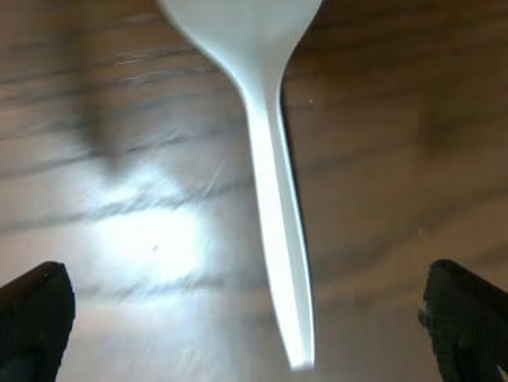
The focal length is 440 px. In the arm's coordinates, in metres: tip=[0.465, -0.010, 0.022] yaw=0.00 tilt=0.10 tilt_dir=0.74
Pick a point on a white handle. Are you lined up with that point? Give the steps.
White handle: pixel (285, 252)
Going straight down, the gripper lands at: (232, 221)
Error right in the image ~ 0.016 m
Error up in the image ~ -0.011 m
Image right, in the arm's axes = (cos(yaw), sin(yaw)) = (cos(0.00), sin(0.00)) = (1.000, 0.000)
Image up, in the arm's axes = (-sin(yaw), cos(yaw)) = (0.000, 1.000)
Move = error right * image right + error up * image up = 0.016 * (1.000, 0.000) + (-0.011) * (0.000, 1.000) = (0.016, -0.011) m
Target = tip + move = (0.465, -0.010) + (0.016, -0.011) = (0.481, -0.021) m
Length of the move = sqrt(0.016**2 + (-0.011)**2) = 0.019 m
Lined up (within 0.02 m)? 0.019 < 0.02, so yes
